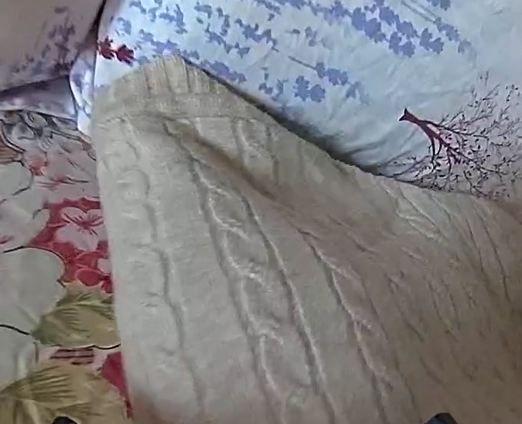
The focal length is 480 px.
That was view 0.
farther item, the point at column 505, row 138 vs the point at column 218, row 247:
The point at column 505, row 138
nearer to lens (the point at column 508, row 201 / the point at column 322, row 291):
The point at column 322, row 291
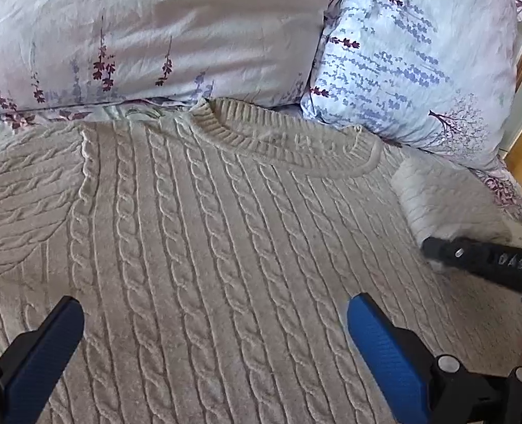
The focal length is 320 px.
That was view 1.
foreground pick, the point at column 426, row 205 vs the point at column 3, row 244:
The point at column 3, row 244
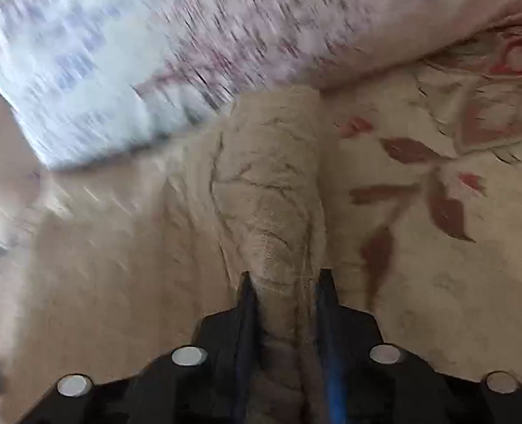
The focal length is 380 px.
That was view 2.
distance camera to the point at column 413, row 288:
14.1 cm
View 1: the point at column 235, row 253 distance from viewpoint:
19.8 cm
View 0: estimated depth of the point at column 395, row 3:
20.6 cm
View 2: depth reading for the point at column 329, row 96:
21.7 cm
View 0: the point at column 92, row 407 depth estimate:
12.9 cm
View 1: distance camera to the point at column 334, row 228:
24.1 cm
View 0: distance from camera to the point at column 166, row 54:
19.3 cm
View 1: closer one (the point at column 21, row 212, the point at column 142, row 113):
The point at column 21, row 212
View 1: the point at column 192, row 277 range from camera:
17.7 cm
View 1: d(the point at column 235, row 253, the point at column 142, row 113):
17.4 cm
